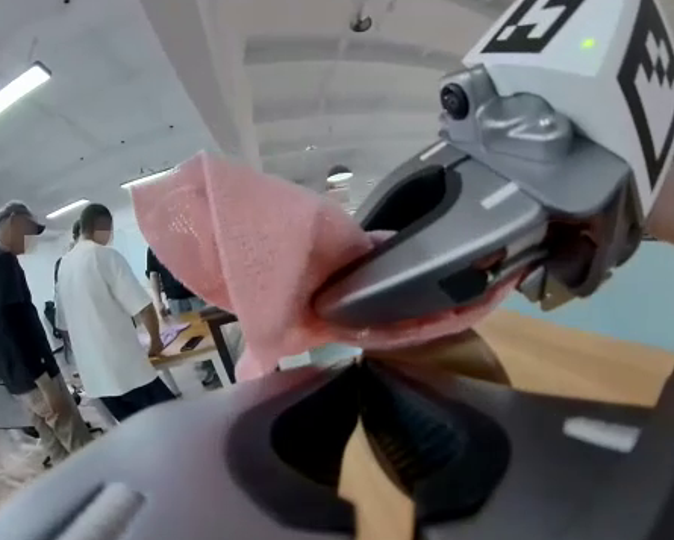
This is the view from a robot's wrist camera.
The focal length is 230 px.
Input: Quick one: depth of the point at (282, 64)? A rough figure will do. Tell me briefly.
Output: 2.6 m, roughly.
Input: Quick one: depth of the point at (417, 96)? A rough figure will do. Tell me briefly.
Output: 4.1 m, roughly.
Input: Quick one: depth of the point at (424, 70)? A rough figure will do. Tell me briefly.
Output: 3.1 m, roughly.
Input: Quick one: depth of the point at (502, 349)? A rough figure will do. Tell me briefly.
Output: 0.6 m, roughly.
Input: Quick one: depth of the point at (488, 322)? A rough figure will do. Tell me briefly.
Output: 0.7 m, roughly.
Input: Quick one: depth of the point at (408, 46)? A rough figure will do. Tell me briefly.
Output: 2.6 m, roughly.
